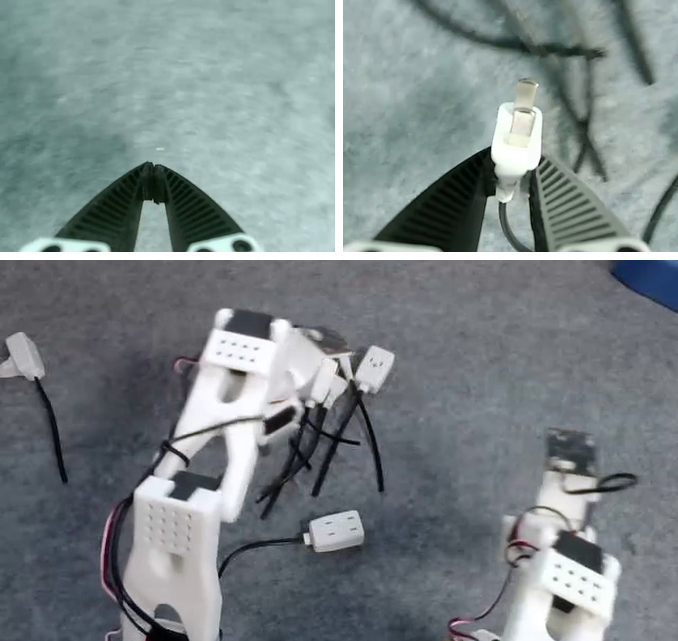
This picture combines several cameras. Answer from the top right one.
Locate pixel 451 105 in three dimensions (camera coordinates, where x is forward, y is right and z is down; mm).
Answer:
(137, -26, -9)

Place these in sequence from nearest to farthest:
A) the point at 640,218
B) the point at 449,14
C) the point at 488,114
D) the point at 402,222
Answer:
the point at 402,222 → the point at 449,14 → the point at 488,114 → the point at 640,218

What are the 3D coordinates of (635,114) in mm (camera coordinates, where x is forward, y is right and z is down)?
(146, 59, -6)

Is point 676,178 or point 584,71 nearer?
point 584,71

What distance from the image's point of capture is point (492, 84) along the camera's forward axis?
132mm

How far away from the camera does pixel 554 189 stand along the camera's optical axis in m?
0.100

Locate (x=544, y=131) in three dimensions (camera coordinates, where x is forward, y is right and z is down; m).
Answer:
(0.148, 0.016, 0.003)

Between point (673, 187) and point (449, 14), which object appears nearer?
point (449, 14)

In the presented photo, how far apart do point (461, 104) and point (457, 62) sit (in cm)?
2.0

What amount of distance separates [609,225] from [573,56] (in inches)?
2.65

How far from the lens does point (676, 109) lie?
0.146 meters

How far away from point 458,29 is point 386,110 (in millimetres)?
49

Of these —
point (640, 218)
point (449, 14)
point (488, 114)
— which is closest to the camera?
point (449, 14)

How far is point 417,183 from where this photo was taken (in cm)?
16.2

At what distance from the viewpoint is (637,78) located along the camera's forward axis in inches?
5.32

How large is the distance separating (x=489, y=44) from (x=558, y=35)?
0.027 meters

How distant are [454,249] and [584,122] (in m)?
0.085

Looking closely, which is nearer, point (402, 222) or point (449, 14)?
point (402, 222)

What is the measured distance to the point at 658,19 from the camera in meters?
0.120

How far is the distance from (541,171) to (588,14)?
0.061 metres

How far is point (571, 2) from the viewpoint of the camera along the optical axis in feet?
0.375

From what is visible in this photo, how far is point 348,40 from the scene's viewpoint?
11.8 centimetres

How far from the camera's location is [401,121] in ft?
0.461
